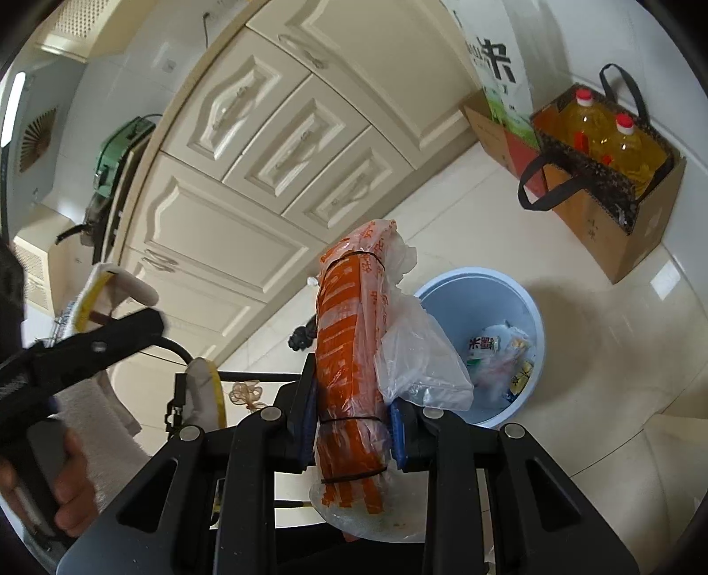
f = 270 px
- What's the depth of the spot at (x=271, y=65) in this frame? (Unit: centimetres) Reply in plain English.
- Measured from the camera, the spot at (x=271, y=65) is 47 centimeters away.
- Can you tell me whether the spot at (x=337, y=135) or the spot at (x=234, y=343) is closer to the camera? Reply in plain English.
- Comparing the spot at (x=337, y=135) with the spot at (x=234, y=343), the nearer to the camera is the spot at (x=337, y=135).
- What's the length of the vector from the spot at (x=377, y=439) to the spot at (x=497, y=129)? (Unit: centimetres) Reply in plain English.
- The spot at (x=377, y=439) and the spot at (x=497, y=129) sit about 72 centimeters from each other.
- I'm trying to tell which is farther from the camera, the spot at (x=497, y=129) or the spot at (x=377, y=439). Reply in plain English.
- As for the spot at (x=497, y=129) and the spot at (x=377, y=439), the farther away is the spot at (x=497, y=129).
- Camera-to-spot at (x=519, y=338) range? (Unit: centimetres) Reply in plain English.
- Judging by eye, the spot at (x=519, y=338) is 47 centimeters from the camera.
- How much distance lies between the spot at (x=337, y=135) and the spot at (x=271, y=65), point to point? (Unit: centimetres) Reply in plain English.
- The Euclidean distance from the spot at (x=337, y=135) to the spot at (x=271, y=65) measures 28 centimeters.
